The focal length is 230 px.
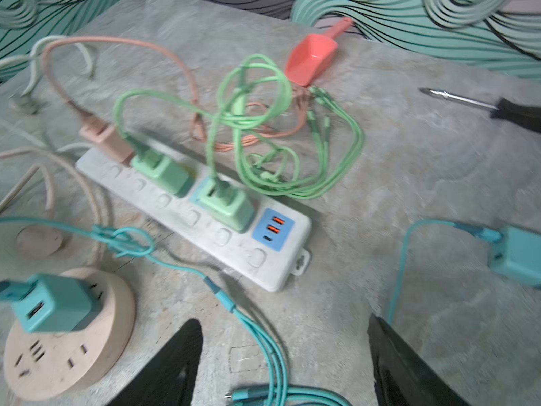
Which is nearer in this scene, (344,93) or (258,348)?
(258,348)

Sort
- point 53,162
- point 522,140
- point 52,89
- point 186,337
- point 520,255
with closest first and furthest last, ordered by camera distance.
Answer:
point 186,337
point 520,255
point 522,140
point 53,162
point 52,89

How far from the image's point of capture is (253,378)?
206 millimetres

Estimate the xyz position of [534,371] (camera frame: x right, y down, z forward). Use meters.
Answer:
(0.217, 0.130, 0.176)

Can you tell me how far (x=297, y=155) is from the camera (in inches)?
11.77

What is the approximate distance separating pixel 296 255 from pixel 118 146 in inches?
8.93

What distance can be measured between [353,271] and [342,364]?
3.05 inches

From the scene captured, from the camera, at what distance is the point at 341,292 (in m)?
0.223

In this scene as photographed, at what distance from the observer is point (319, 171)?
277 mm

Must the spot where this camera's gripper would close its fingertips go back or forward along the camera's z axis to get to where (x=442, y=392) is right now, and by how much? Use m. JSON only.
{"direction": "back", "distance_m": 0.038}

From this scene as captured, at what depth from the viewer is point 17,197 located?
0.338m

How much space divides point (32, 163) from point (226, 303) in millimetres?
377

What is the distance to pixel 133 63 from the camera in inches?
17.30

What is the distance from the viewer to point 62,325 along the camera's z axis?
196 mm

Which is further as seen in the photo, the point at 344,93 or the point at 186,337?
the point at 344,93

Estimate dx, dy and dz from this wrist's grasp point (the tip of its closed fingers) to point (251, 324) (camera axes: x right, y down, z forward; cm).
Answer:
(-2.2, 5.6, 12.0)

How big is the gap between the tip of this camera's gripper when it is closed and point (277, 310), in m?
0.140

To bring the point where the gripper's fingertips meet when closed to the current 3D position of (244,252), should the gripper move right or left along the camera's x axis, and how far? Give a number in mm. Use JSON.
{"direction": "left", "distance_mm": 28}

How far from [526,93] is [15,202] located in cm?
71.2

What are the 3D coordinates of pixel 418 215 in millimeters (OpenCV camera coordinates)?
(164, 12, 243)

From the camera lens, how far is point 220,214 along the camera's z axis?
202 millimetres

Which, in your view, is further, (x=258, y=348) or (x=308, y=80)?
(x=308, y=80)

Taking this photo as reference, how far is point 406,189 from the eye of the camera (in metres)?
0.257

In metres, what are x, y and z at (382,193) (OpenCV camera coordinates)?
(0.131, -0.010, 0.259)

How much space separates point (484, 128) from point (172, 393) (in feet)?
1.288

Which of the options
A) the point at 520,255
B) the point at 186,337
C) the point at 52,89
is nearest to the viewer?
the point at 186,337

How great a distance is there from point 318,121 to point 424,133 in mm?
139
